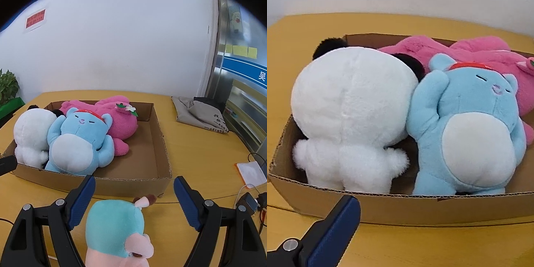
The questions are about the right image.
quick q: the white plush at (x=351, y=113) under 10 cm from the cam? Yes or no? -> No.
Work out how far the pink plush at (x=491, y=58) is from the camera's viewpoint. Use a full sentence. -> Measured from the camera, the pink plush at (x=491, y=58) is 33.4 cm away.
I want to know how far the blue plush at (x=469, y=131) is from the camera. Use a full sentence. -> Relative to the camera, the blue plush at (x=469, y=131) sits at a depth of 22.8 cm.
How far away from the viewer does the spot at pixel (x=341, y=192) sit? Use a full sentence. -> The camera depth at the spot at pixel (x=341, y=192) is 19.3 cm.
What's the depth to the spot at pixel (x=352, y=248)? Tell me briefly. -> The spot at pixel (x=352, y=248) sits 23.7 cm from the camera.
